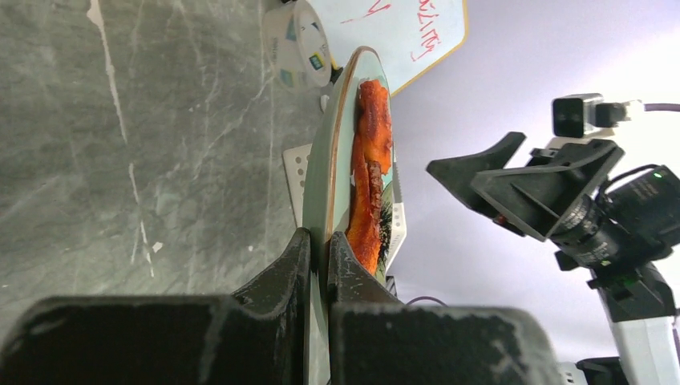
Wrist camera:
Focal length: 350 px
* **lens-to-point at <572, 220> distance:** 32.2 centimetres
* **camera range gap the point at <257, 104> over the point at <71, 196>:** 19.6 centimetres
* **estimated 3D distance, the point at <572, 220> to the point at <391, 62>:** 43.5 centimetres
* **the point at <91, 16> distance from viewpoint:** 22.6 centimetres
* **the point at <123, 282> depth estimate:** 22.6 centimetres
